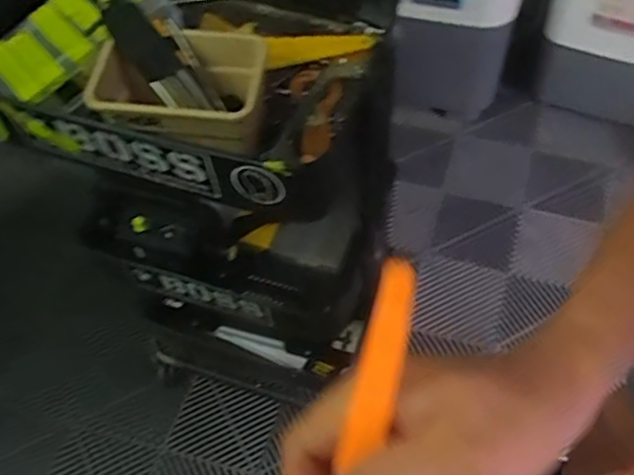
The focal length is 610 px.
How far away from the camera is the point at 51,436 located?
121.5 centimetres

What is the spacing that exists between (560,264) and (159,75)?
102.8 centimetres

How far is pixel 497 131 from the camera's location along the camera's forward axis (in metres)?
1.62

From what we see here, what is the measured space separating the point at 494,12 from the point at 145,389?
42.97 inches

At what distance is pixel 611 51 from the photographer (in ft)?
4.49

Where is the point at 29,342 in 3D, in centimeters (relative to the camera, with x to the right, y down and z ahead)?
(-60.8, 23.2, 133.8)

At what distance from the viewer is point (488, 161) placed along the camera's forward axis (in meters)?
1.56

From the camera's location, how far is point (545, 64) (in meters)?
1.63

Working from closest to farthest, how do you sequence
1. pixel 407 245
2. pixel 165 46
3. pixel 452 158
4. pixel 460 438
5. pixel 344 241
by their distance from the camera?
pixel 460 438
pixel 165 46
pixel 344 241
pixel 407 245
pixel 452 158

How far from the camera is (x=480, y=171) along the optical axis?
1.55 m

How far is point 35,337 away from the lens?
133.0 cm

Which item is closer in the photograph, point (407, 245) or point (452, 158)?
point (407, 245)

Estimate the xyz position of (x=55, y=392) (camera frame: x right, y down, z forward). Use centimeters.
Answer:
(-56.5, 34.5, 134.5)

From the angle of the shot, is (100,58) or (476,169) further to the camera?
(476,169)

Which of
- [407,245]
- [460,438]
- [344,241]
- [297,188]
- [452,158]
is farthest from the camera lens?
[452,158]

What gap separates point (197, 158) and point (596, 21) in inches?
44.61

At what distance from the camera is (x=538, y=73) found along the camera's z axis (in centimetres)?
163.9

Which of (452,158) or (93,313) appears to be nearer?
(93,313)

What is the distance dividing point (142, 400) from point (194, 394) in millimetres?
108

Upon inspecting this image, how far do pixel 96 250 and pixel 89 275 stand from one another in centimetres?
37.2

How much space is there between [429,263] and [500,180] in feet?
1.00

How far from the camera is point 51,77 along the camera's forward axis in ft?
2.22

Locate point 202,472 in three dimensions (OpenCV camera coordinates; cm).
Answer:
(-21.9, 45.9, 115.1)
